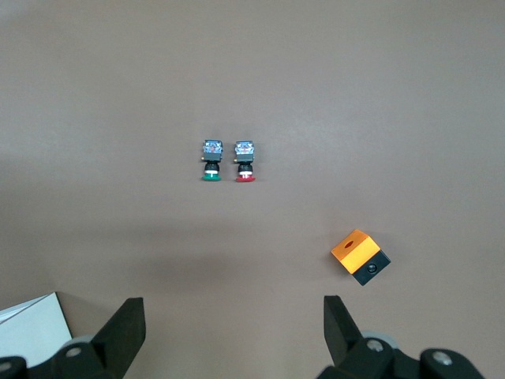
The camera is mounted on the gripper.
I'd like to know the width of the orange-capped switch. Round it. For the orange-capped switch, the width is 9 cm.
Estimate depth: the orange-capped switch. Round it. Seen from the camera, the orange-capped switch lies at a depth of 56 cm.
